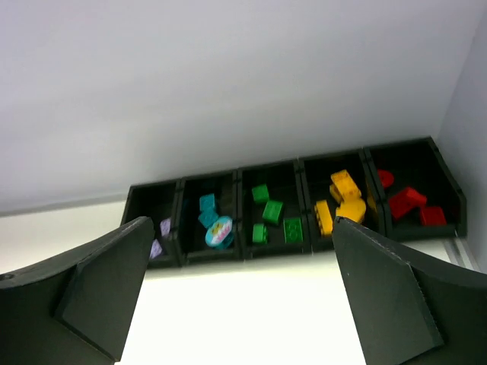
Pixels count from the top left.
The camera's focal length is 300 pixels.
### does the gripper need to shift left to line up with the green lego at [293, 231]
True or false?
False.

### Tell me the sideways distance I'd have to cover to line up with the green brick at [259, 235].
3.3 centimeters right.

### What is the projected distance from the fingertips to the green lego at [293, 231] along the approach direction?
21.1 centimeters.

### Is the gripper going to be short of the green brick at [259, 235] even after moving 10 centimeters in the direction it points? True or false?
True.

